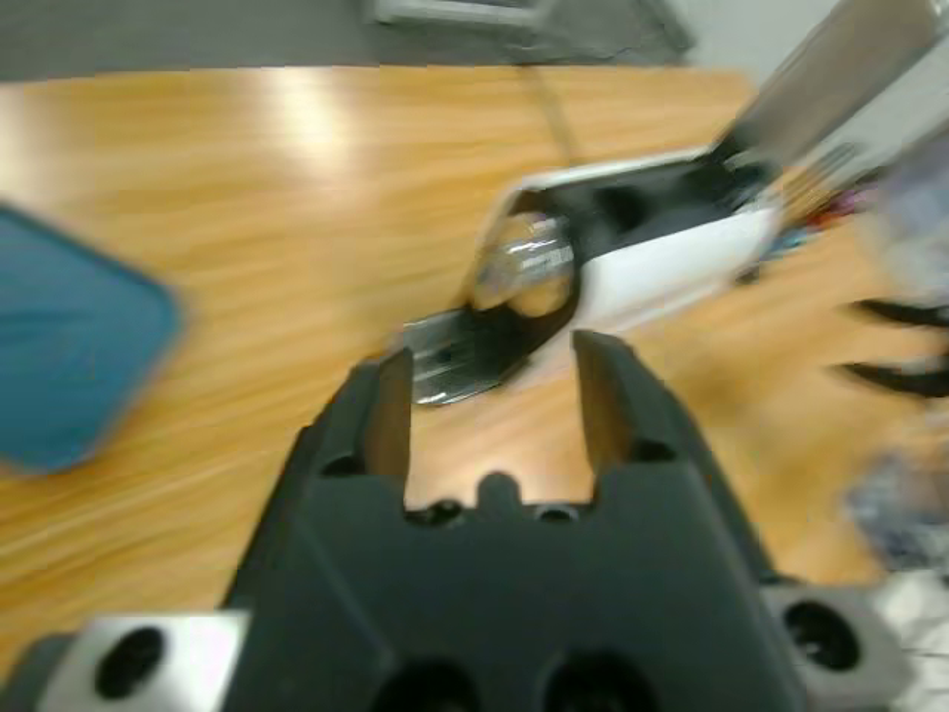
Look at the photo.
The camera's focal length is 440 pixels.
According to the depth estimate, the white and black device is 25.1cm from the camera.
